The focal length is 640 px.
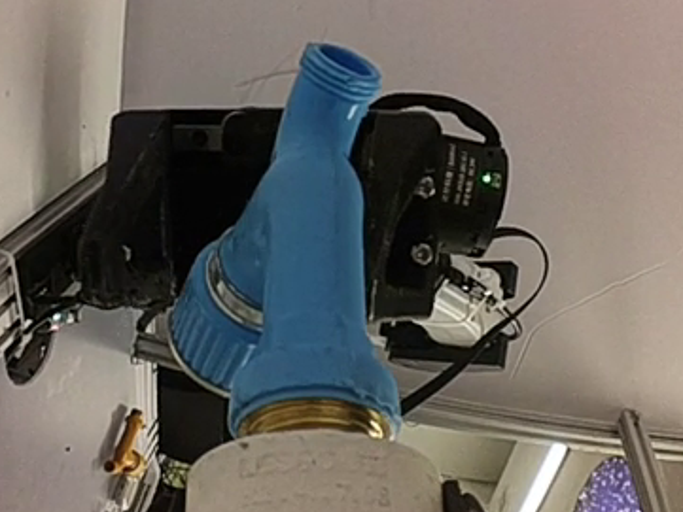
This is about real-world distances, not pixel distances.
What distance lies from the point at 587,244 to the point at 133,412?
0.680m

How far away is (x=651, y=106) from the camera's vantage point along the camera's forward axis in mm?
666

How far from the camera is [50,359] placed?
64.4 centimetres

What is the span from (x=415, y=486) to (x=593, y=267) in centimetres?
75.1

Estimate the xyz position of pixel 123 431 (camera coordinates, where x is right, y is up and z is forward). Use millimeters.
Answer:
(-320, -267, 901)

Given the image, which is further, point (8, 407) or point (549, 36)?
point (549, 36)

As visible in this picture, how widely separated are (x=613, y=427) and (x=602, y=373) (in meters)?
0.105

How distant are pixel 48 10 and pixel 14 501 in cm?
50.5

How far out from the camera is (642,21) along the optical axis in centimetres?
62.4

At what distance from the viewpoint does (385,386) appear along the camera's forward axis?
9.8 centimetres

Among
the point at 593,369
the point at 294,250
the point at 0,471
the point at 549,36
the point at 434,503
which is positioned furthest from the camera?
the point at 593,369

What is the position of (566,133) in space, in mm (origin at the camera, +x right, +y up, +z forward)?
(258, 137, 697)

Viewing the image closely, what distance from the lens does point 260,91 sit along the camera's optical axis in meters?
0.727

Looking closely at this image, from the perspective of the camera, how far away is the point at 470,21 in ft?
2.151

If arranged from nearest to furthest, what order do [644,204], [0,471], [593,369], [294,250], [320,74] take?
[294,250]
[320,74]
[0,471]
[644,204]
[593,369]

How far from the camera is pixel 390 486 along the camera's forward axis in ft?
0.261

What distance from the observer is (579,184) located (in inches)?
28.42

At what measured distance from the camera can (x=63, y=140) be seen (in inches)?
23.63

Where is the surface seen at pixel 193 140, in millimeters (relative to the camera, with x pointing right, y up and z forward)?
(-52, 41, 222)

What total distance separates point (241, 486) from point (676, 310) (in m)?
0.837

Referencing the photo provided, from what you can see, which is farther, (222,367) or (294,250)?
(222,367)

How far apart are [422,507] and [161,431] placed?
1602 mm

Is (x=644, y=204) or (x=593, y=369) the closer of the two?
(x=644, y=204)
